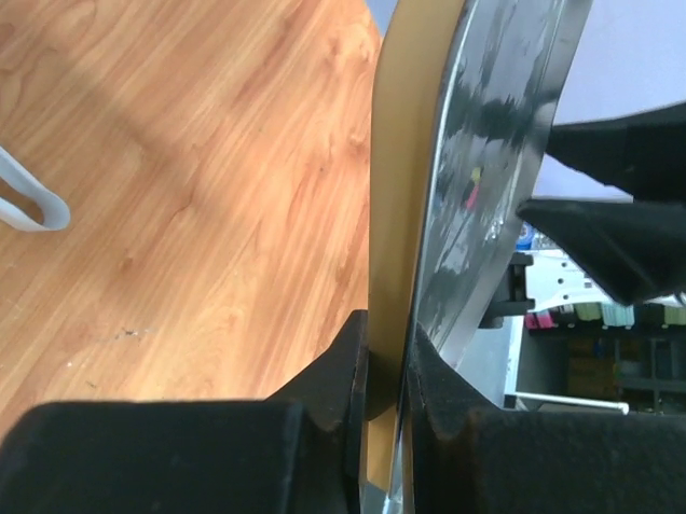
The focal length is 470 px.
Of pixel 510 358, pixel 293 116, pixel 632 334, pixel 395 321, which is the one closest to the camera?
pixel 395 321

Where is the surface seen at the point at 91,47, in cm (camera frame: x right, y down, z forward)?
(-14.5, -12.1, 28.3)

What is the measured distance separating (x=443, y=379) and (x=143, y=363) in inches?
10.16

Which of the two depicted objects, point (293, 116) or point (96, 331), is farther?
point (293, 116)

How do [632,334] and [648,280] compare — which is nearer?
[648,280]

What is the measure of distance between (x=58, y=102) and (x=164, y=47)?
0.086 m

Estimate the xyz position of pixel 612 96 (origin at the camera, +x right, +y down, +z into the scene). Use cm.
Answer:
(37.3, -22.3, 60.9)

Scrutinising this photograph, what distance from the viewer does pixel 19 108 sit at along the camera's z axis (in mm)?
252

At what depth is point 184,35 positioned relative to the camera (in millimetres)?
335

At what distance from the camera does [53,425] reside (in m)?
0.034

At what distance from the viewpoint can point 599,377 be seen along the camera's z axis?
4.101m

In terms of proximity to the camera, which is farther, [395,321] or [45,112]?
[45,112]

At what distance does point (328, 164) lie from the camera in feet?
1.527

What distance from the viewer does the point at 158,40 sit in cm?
31.8

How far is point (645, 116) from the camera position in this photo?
220 mm

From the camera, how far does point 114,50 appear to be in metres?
0.294

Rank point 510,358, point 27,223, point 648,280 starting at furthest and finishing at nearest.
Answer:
point 510,358 > point 27,223 > point 648,280

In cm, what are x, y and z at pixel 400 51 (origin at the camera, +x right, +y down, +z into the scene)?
(1.1, -4.0, 9.0)

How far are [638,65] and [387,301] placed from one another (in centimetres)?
63.9

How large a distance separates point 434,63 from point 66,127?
0.820 ft

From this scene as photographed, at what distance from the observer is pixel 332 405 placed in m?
0.074

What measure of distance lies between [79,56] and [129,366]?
18.2 cm
